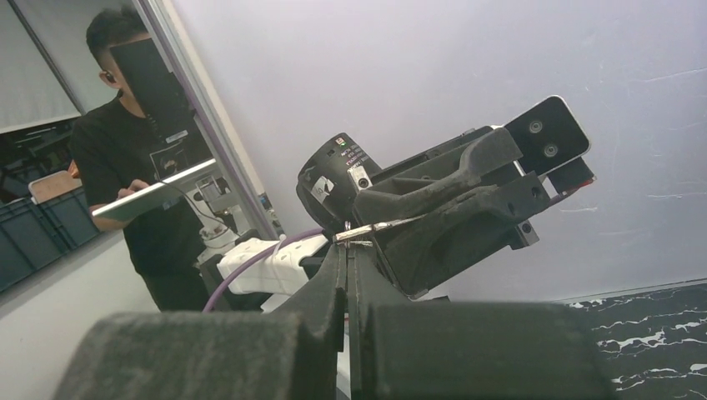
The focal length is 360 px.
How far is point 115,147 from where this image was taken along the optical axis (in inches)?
45.10

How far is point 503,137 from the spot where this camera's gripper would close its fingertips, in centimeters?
11.8

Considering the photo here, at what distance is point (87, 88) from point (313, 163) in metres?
3.53

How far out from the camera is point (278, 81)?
0.63 metres

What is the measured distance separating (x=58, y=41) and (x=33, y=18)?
18.6 cm

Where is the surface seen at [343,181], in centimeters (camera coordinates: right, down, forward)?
(-0.8, -1.7, 27.1)

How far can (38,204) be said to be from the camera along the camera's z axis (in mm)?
2305

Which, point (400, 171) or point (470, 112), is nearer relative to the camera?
point (400, 171)

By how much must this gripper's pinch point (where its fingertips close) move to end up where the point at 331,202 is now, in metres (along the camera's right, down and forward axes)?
(-0.016, -0.020, 0.134)

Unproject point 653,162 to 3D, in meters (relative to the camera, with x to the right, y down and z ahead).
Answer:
(0.469, -0.065, 0.560)

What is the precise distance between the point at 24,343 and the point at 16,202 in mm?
847

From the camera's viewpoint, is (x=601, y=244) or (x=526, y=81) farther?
(x=601, y=244)

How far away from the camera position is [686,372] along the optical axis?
45.8cm

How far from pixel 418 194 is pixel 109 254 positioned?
2986 millimetres

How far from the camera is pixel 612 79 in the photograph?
526mm

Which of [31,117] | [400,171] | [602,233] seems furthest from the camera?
[31,117]

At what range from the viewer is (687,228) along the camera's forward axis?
23.25 inches

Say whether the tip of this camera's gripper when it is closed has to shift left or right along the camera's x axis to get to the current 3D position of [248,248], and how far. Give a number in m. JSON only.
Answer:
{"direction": "left", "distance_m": 0.132}

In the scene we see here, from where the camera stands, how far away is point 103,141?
1.13 metres

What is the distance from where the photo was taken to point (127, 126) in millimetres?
1162

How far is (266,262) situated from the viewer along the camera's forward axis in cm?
40.9

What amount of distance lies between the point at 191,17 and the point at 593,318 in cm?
83.9

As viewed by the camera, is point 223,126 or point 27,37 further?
point 27,37

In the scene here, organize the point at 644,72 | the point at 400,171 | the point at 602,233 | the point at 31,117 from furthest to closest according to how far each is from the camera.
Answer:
1. the point at 31,117
2. the point at 602,233
3. the point at 644,72
4. the point at 400,171

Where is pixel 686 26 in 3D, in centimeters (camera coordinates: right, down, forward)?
(44.8, -23.9, 48.3)

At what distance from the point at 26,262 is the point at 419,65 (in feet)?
8.84

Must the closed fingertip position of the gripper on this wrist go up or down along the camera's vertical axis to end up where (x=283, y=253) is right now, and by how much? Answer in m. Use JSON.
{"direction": "down", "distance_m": 0.035}
